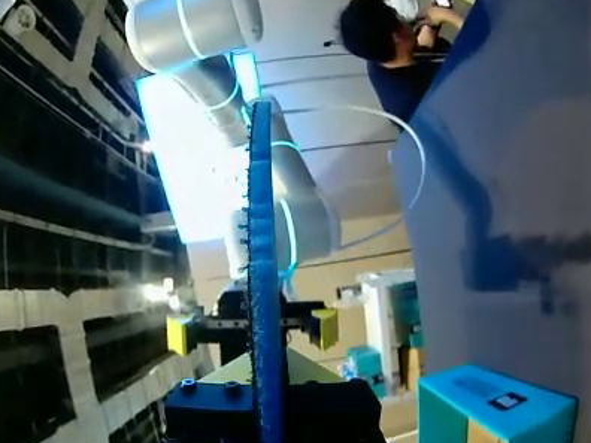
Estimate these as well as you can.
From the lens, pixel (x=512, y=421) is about 29 cm away.
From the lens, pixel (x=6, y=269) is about 246 cm away.
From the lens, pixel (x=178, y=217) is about 183 cm away.
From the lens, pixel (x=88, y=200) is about 409 cm away.
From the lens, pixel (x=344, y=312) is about 225 cm away.
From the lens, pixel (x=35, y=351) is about 264 cm away.
